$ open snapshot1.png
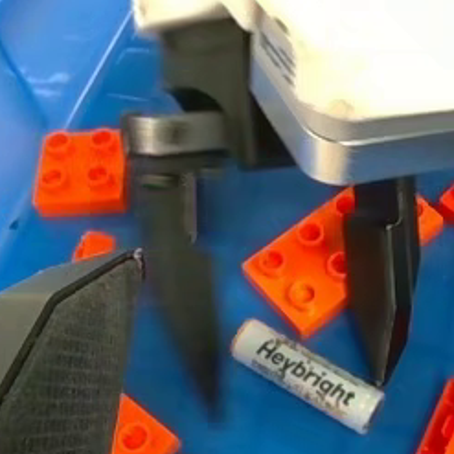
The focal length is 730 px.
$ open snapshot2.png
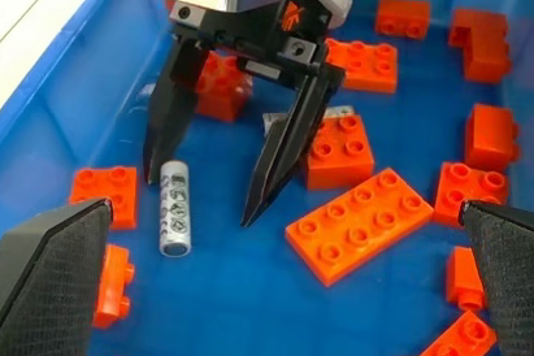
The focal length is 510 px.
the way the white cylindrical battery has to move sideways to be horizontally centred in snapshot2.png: right.
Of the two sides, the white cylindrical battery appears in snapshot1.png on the right.
